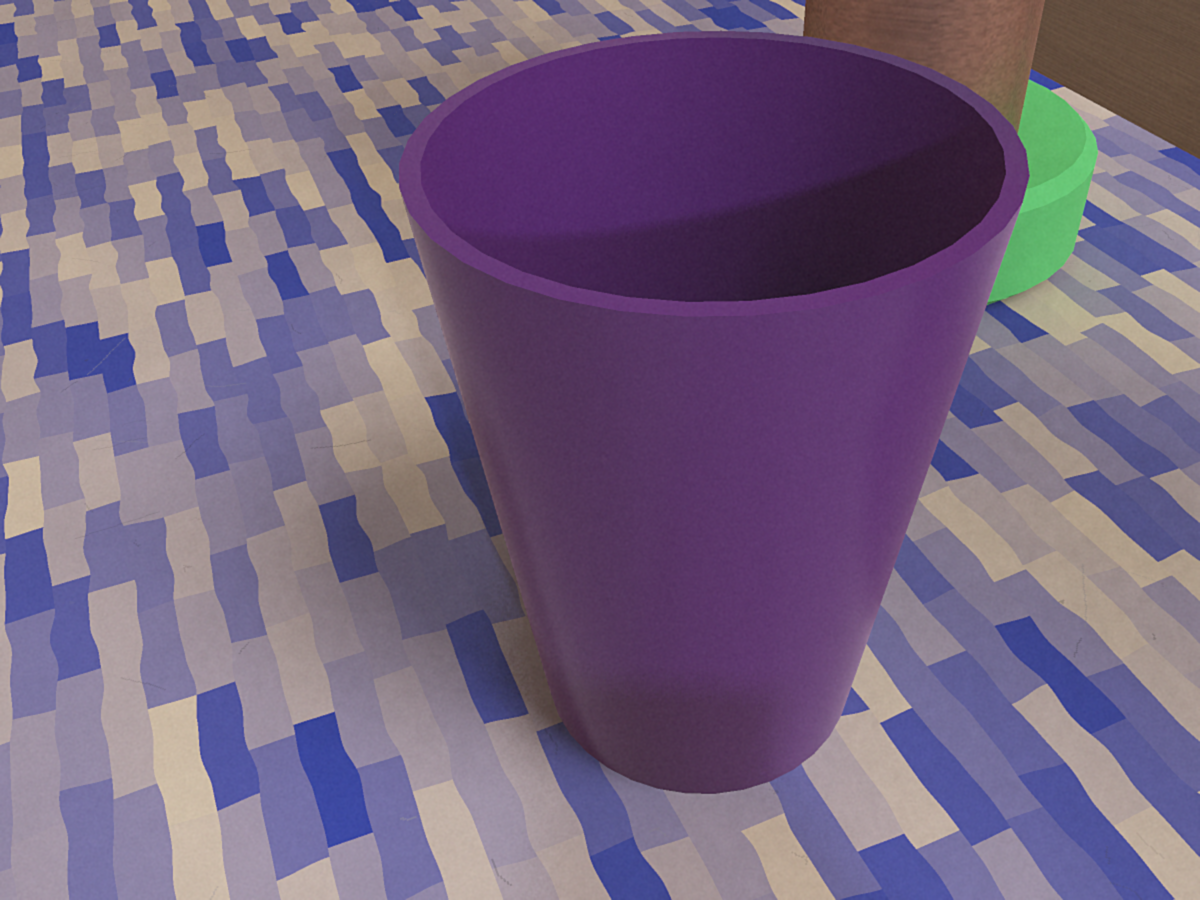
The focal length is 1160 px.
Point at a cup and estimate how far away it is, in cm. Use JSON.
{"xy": [708, 427], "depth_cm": 14.3}
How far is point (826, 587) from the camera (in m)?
0.174
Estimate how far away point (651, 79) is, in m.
0.197
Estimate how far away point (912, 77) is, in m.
0.180
